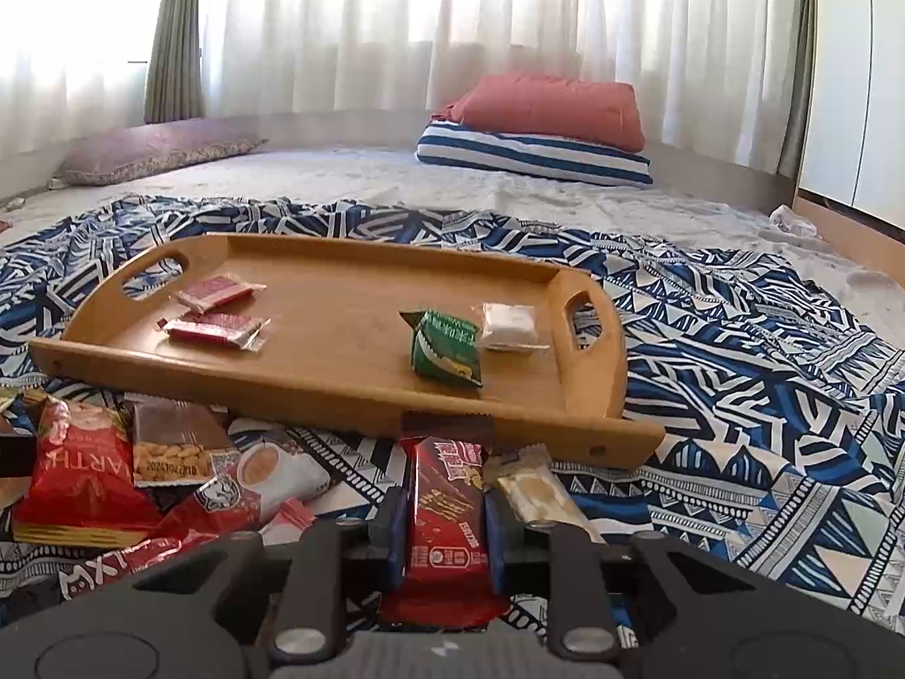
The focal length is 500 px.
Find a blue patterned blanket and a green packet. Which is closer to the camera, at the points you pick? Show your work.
Blue patterned blanket: pixel (818, 459), depth ≈ 24.1 cm
Green packet: pixel (443, 339), depth ≈ 28.0 cm
Depths: 24.1 < 28.0
Closer to the camera: blue patterned blanket
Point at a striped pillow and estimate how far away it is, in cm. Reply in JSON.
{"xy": [446, 142], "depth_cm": 124.7}
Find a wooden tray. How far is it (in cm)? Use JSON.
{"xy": [333, 361], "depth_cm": 29.2}
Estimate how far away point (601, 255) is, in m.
0.524
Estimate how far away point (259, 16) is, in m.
1.377
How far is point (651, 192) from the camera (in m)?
1.208
